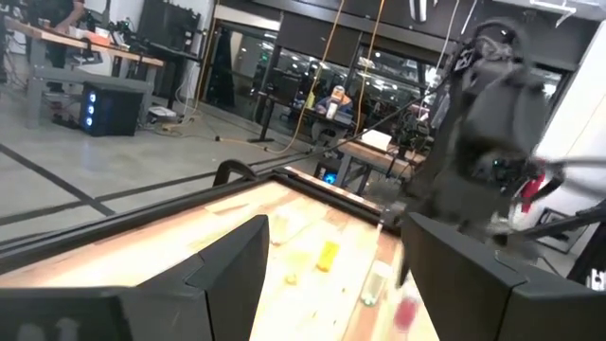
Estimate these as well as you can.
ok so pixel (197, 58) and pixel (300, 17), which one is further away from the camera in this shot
pixel (300, 17)

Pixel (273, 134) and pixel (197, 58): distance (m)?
roughly 1.3 m

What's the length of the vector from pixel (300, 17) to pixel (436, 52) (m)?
roughly 1.8 m

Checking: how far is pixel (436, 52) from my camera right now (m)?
roughly 3.8 m

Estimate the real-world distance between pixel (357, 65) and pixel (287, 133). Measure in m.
roughly 1.3 m

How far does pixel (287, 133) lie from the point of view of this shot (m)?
roughly 4.1 m

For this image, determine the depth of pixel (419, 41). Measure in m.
roughly 3.8 m

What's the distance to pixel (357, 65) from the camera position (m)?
roughly 4.1 m

